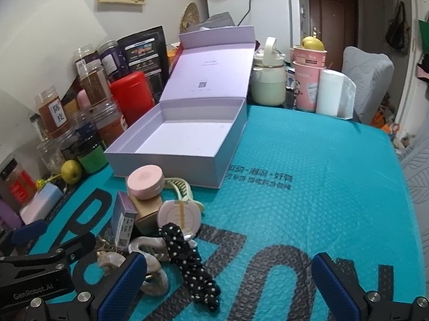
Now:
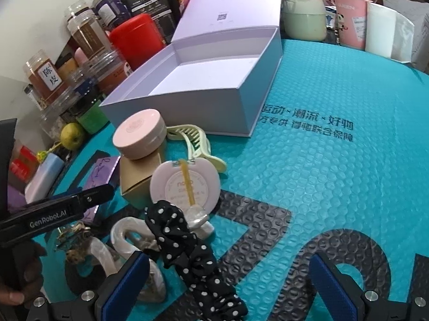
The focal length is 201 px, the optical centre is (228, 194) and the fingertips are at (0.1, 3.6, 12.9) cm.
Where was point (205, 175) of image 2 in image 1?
[192, 212]
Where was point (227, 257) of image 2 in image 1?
[206, 264]
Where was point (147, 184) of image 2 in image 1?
[153, 216]
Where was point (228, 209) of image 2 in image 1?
[205, 235]
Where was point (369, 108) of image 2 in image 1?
[306, 163]
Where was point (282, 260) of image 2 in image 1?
[241, 264]
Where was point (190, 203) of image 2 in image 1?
[182, 228]
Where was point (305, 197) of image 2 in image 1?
[255, 227]
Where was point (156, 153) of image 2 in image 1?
[158, 196]
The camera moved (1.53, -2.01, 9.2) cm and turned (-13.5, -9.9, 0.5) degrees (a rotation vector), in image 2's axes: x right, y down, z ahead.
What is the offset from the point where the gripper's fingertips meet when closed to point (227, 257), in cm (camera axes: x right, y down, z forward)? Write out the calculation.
Match in image 1: (206, 264)
Lens distortion: small
Without the rotation = (206, 264) rotated by (13.5, 9.9, -0.5) degrees = (242, 214)
Parallax in y = 214 - 257 = -43 px
Pixels from centre = 214 - 194 = 20 px
Depth = (focal length × move down - pixels from centre × move ahead) / parallax = (201 × (-2.01) - 20 × 9.2) / (-43) = (-404.01 - 184) / (-43) = -588.01 / (-43) = 13.7 cm
Right of the camera ≈ -0.1 cm
Down from the camera ≈ 4.5 cm
Offset = (right, down, depth) - fingertips = (-0.1, 4.5, 13.7) - (0.1, 3.6, 12.9) = (-0.2, 0.9, 0.8) cm
Between the fingers? maybe
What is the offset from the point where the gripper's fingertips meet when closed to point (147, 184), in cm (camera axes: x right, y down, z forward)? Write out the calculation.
Match in image 1: (153, 216)
Lens distortion: small
Without the rotation = (153, 216) rotated by (13.5, 9.9, -0.5) degrees = (191, 169)
Parallax in x = 191 - 147 = 44 px
Pixels from centre = 191 - 228 = -37 px
Depth = (focal length × move right - pixels from centre × move ahead) / parallax = (201 × 1.53 - (-37) × 9.2) / 44 = (307.53 - (-340.4)) / 44 = 647.93 / 44 = 14.7 cm
Right of the camera ≈ -6.4 cm
Down from the camera ≈ -0.8 cm
Offset = (right, down, depth) - fingertips = (-6.4, -0.8, 14.7) - (0.1, 3.6, 12.9) = (-6.5, -4.4, 1.8) cm
Between the fingers? no
